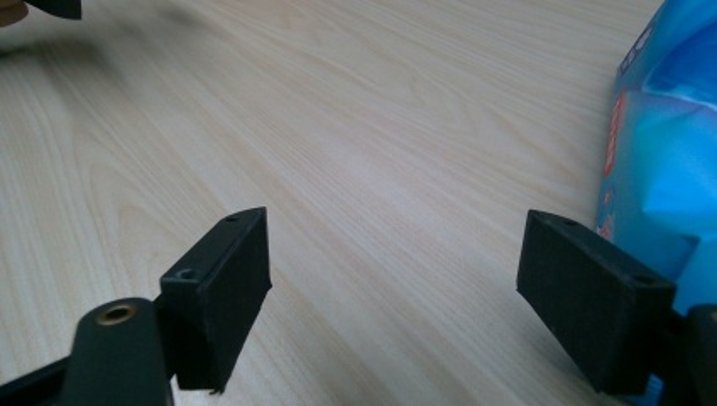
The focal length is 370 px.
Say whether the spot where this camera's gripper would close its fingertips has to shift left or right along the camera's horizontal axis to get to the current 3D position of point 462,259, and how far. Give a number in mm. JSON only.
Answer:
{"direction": "right", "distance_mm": 34}

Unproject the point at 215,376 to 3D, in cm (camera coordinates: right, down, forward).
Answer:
(-2.7, 3.3, 6.9)

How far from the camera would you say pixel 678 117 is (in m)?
0.120

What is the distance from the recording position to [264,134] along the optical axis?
0.691ft

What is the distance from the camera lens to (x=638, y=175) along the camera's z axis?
0.378 feet

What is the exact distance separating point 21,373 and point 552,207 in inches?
8.67

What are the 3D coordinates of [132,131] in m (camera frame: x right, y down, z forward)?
(-0.135, -0.043, 0.219)

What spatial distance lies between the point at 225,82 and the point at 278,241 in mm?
141

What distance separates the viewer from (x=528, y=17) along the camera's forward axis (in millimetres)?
287

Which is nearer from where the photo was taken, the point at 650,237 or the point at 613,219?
the point at 650,237

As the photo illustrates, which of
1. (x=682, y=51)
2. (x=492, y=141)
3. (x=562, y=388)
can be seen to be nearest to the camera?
(x=562, y=388)

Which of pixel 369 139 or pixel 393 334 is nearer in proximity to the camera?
pixel 393 334

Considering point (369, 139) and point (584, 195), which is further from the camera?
point (369, 139)

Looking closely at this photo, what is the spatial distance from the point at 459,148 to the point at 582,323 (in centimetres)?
13.2

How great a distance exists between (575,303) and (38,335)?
18.2 cm

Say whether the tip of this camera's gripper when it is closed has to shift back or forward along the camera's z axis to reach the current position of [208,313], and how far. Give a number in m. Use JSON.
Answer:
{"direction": "back", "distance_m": 0.048}

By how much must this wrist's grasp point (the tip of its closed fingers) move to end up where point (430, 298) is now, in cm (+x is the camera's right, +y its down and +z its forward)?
(1.9, 3.0, 3.0)

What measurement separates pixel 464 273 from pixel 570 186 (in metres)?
0.074

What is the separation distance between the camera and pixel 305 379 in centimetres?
12.5

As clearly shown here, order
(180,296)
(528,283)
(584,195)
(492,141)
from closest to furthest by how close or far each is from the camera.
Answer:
(180,296), (528,283), (584,195), (492,141)

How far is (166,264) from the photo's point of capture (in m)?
0.158

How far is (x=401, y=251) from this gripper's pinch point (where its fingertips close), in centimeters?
4.7

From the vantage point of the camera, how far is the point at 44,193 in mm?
189

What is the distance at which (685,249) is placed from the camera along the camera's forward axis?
8.9cm

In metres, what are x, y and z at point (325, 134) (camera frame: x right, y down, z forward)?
(-0.018, -0.039, 0.208)

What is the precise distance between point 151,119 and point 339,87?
0.387 feet

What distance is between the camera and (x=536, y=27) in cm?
27.6
